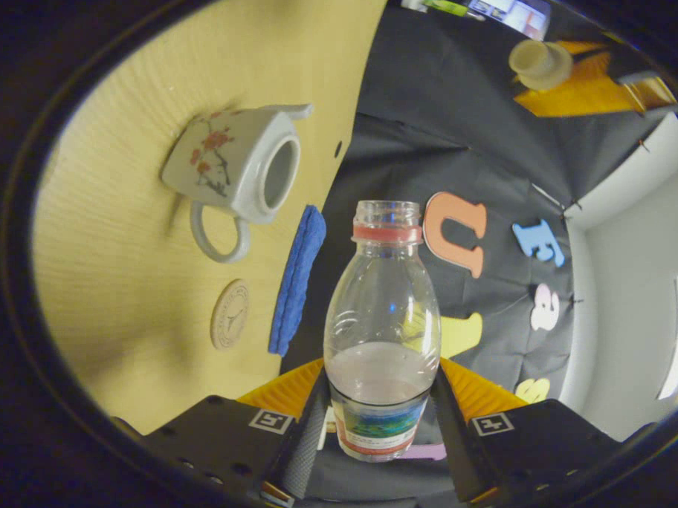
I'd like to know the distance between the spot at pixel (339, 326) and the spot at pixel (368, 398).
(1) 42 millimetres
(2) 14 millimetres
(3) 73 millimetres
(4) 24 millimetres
1

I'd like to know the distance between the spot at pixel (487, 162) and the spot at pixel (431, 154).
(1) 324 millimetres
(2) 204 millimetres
1

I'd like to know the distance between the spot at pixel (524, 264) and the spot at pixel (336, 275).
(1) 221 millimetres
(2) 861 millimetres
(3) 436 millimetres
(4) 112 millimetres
2

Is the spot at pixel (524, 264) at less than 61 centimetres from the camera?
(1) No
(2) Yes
1

